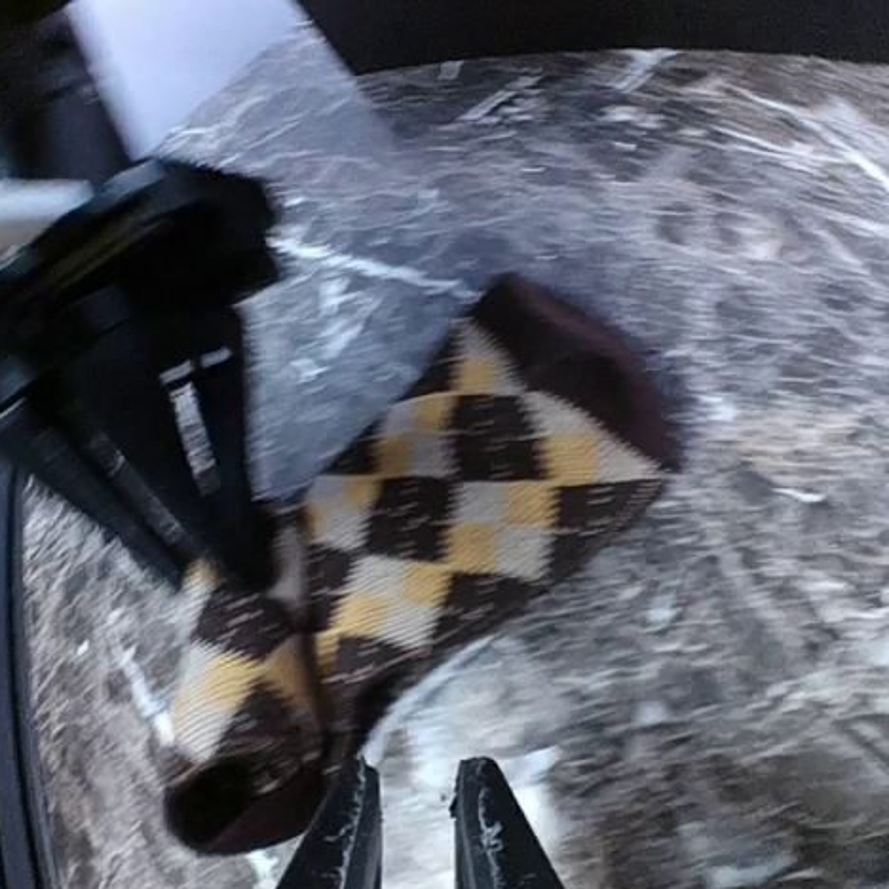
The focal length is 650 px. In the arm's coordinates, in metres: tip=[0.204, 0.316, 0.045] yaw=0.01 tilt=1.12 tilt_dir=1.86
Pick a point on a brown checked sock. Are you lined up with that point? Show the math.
Brown checked sock: at (529, 447)
Going straight down, the gripper lands at: (510, 798)
Offset right in the picture ≈ 0.013 m
Offset up in the picture ≈ 0.079 m
Picture right, in the arm's axes = (cos(yaw), sin(yaw)) = (cos(0.01), sin(0.01)) = (1.000, 0.010)
Picture up, in the arm's axes = (-sin(yaw), cos(yaw)) = (-0.010, 1.000)
Move = offset right × picture right + offset up × picture up = 0.013 × (1.000, 0.010) + 0.079 × (-0.010, 1.000) = (0.012, 0.079) m
Goal = tip + move = (0.204, 0.316) + (0.012, 0.079) = (0.216, 0.395) m
Distance to move = √(0.012² + 0.079²) = 0.080 m
Lined up (within 0.02 m)? 0.080 ≥ 0.02, so no
